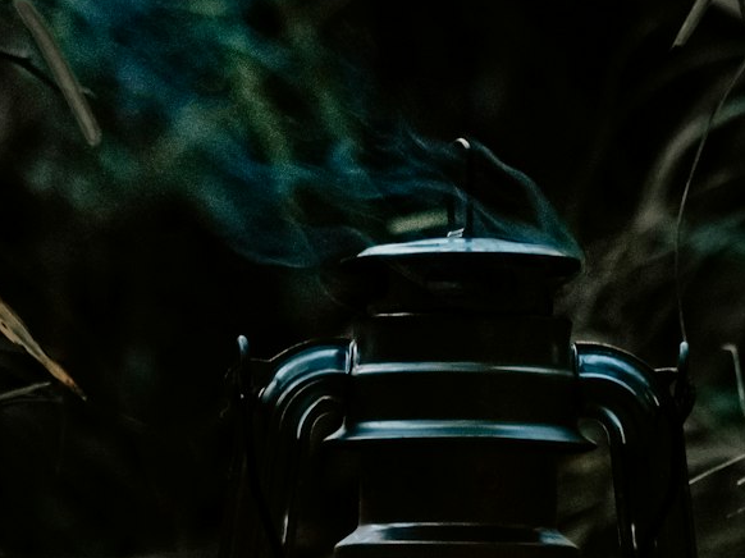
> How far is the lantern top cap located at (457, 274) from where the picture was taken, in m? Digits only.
0.931
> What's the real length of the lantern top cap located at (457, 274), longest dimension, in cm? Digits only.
7.5
